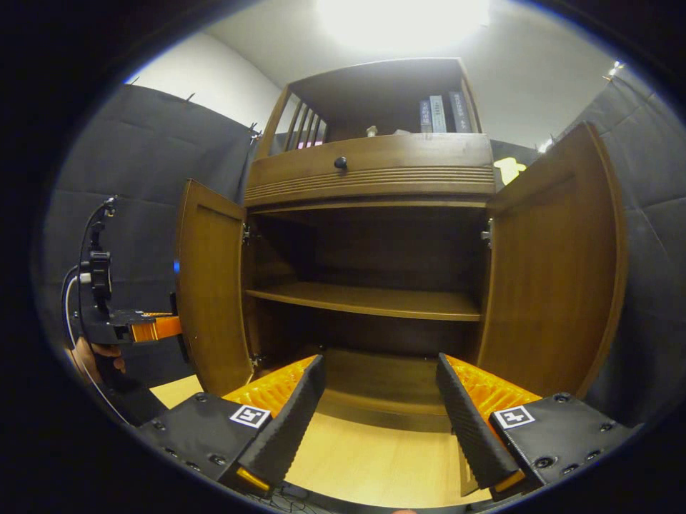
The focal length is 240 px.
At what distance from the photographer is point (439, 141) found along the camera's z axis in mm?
351

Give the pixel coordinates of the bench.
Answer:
(367, 464)

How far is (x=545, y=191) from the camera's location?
133 mm

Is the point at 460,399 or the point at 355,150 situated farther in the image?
the point at 355,150

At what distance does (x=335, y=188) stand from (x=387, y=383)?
57.6cm

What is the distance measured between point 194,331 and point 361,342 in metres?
0.60

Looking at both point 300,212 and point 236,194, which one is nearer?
point 300,212

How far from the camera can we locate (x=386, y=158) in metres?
0.39

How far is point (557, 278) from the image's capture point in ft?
0.40

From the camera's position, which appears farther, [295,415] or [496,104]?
[496,104]

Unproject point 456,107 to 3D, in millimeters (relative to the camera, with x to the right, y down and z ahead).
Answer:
(291, -488, 454)

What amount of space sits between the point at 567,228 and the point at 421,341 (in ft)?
2.37

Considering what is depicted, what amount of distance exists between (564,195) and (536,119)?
1666mm

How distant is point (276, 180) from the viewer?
0.49m

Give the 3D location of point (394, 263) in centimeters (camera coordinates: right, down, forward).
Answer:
(16.3, 2.5, 71.5)

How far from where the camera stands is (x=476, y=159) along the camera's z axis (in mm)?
320

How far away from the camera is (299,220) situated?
0.66m

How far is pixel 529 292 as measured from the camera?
176 mm
